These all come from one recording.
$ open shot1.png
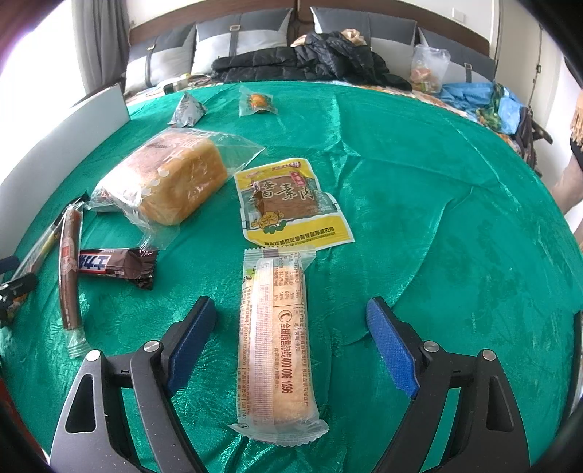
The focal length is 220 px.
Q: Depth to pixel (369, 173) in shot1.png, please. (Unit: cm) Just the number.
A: 19.4
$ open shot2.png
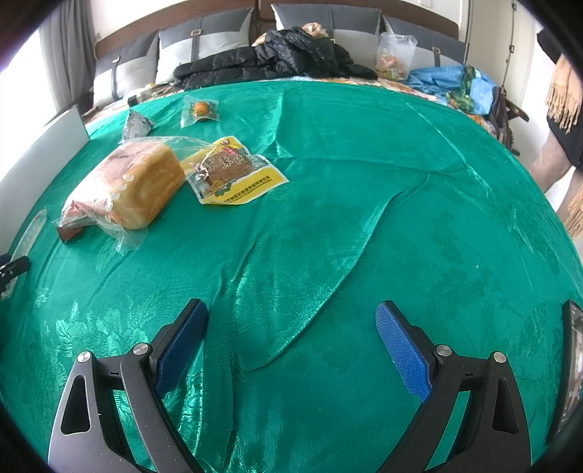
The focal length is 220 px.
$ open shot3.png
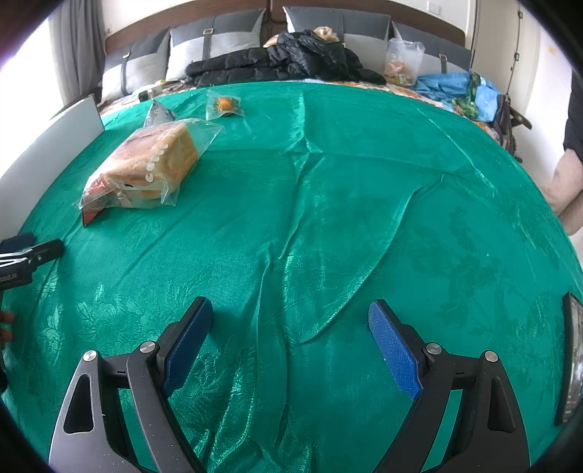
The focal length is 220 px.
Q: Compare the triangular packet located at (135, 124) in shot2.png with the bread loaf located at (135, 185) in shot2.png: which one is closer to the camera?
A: bread loaf
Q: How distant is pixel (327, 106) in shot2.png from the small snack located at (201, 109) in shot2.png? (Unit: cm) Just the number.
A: 18.9
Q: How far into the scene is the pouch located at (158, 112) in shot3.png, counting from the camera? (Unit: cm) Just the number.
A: 25.8
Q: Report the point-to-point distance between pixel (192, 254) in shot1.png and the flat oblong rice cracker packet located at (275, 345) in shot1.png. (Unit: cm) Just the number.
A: 8.7
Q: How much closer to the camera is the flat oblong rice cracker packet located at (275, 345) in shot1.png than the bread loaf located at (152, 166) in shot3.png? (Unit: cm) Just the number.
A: 4.2
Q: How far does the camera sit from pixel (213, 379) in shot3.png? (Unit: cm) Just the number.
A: 9.5
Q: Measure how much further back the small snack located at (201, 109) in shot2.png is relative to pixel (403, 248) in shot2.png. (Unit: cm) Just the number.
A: 13.2
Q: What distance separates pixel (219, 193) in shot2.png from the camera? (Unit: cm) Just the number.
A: 17.1
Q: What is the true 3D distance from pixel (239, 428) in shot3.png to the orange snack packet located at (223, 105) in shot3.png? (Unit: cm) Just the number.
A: 36.5
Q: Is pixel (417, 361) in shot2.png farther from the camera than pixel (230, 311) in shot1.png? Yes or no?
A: No.
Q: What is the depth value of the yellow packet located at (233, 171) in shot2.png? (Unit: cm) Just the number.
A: 18.6
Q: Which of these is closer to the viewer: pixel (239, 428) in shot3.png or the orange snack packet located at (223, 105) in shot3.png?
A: pixel (239, 428) in shot3.png
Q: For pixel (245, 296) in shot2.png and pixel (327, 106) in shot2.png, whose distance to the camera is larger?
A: pixel (327, 106) in shot2.png
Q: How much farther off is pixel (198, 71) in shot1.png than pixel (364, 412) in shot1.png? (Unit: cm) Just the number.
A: 84.6
